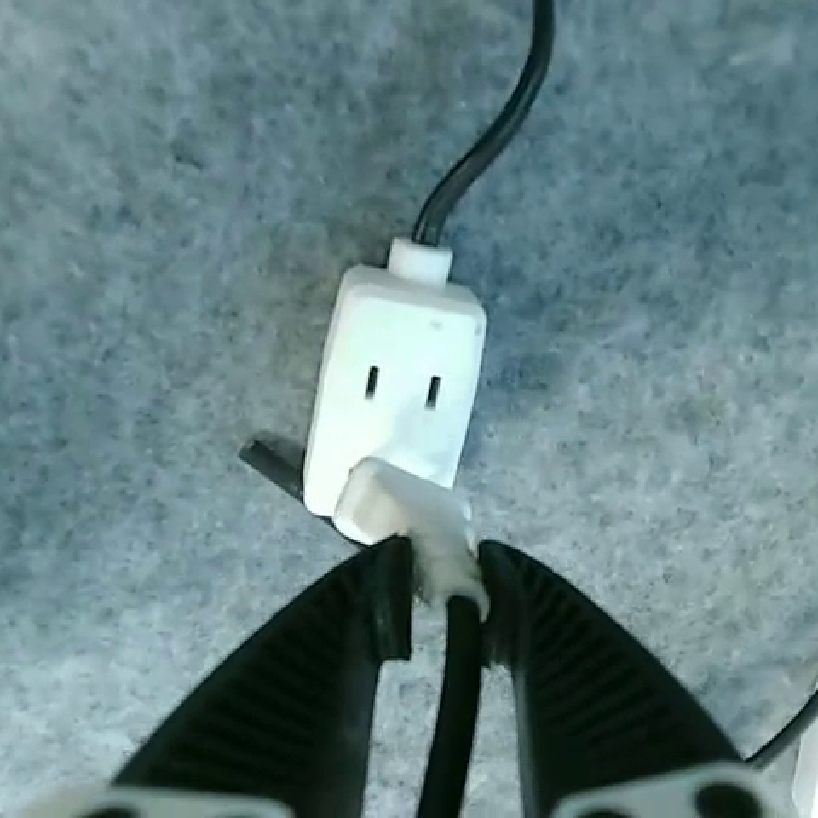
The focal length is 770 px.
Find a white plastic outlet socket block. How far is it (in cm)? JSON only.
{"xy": [399, 374], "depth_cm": 15.5}
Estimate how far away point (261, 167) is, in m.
0.146
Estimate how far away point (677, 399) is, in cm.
18.3
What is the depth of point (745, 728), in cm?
23.0
